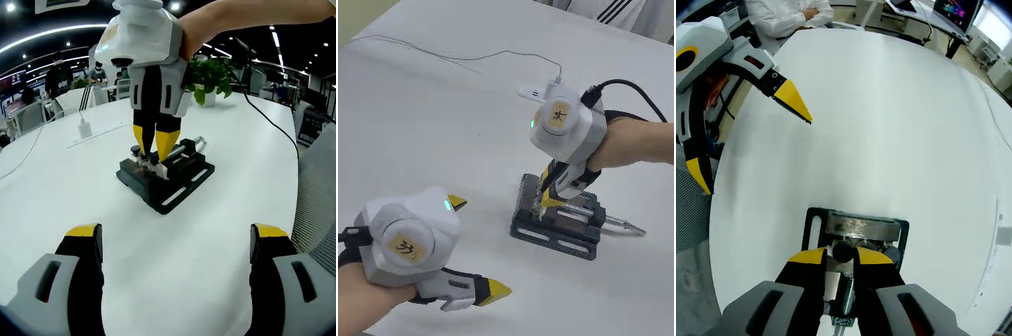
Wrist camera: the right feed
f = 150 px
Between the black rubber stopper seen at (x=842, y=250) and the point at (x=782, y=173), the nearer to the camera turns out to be the black rubber stopper seen at (x=842, y=250).
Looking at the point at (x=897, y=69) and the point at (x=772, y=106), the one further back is the point at (x=897, y=69).
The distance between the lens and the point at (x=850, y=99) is 22.9 cm.
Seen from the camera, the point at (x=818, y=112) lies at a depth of 22.1 cm.
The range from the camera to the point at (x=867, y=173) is 19.9 cm.
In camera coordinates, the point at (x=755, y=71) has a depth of 9.9 cm.
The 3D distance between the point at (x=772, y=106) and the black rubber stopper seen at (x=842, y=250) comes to 24.2 cm.
